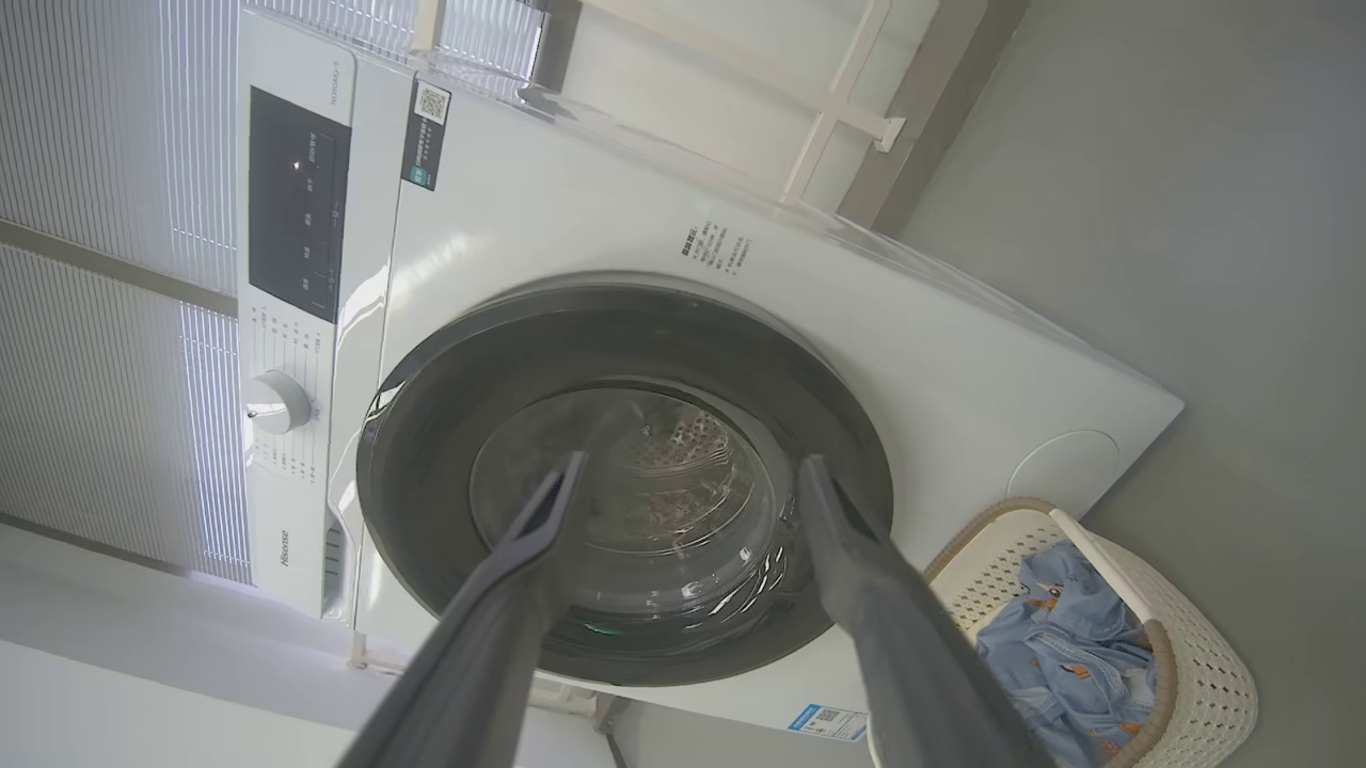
estimated width of the round white knob (centimeters) = 5.7
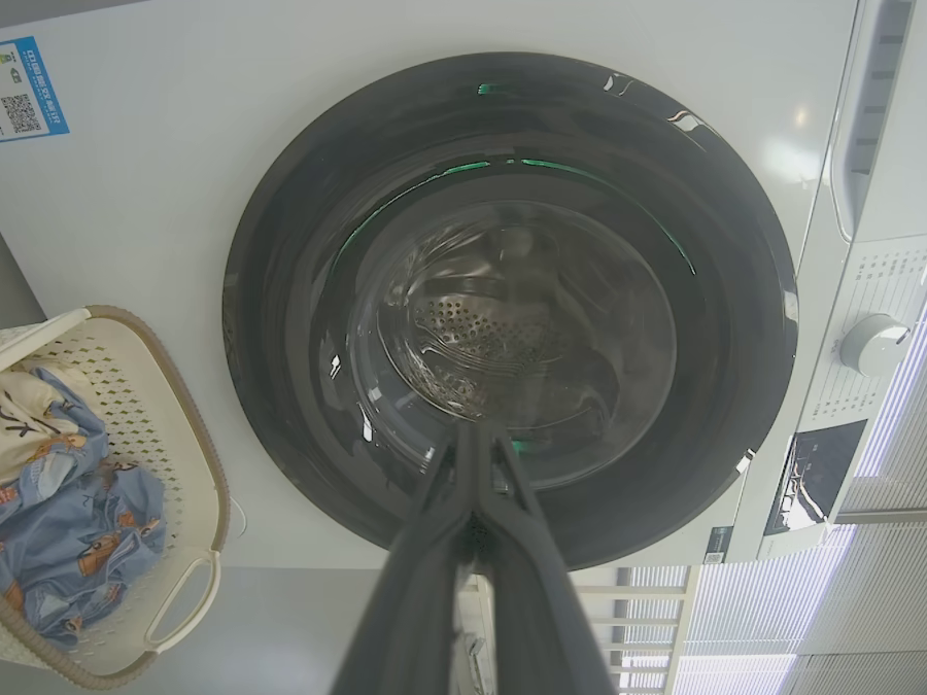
estimated width of the knob (centimeters) = 5.2
